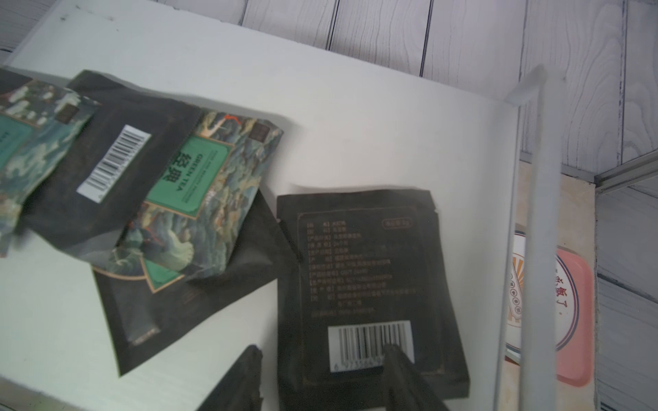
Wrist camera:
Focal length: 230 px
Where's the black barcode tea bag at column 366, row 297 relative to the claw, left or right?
Right.

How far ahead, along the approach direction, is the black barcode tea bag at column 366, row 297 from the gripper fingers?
11 mm.

